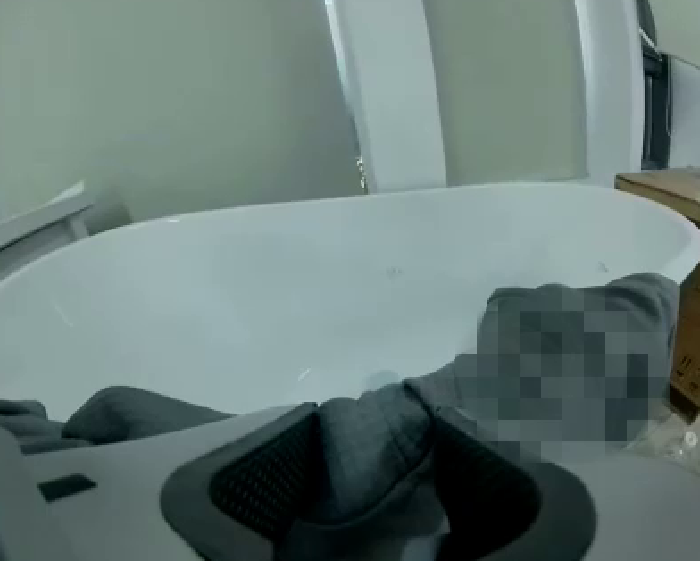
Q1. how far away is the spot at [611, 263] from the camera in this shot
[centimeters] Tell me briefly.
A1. 46.2 centimeters from the camera.

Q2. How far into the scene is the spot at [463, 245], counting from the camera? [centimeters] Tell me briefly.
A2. 68.3 centimeters or so.

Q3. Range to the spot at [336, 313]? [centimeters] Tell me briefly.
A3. Roughly 75.6 centimeters.

